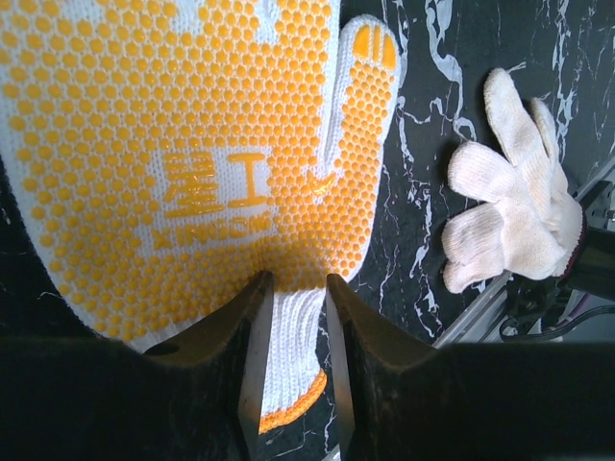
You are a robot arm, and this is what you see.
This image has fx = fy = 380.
Operator: If a fog effect that thickens with distance were added to this image, which of the orange-palmed glove located at (190,146) or the cream glove located at (524,232) would look more washed out?
(A) the orange-palmed glove (B) the cream glove
Robot: B
Operator: Would pulling the cream glove located at (524,232) toward the orange-palmed glove located at (190,146) mean dragging it to the left in the image?
(A) yes (B) no
Robot: A
Operator: Turn this picture through a half turn: is the orange-palmed glove located at (190,146) then on the right or left of it?
(A) right (B) left
Robot: A
Operator: If the orange-palmed glove located at (190,146) and the cream glove located at (524,232) were lined up directly in front of the lens without changing how far each is from it, which would be at least partly hidden, the orange-palmed glove located at (190,146) or the cream glove located at (524,232)?
(A) the orange-palmed glove (B) the cream glove
Robot: B
Operator: Trimming the image upward from its lower edge, which of the orange-palmed glove located at (190,146) or the cream glove located at (524,232) is the last to be trimmed off?
(A) the orange-palmed glove (B) the cream glove
Robot: A
Operator: A hand reaching in from which edge of the photo is more likely to knock the cream glove located at (524,232), left or right?
(A) left (B) right
Robot: B
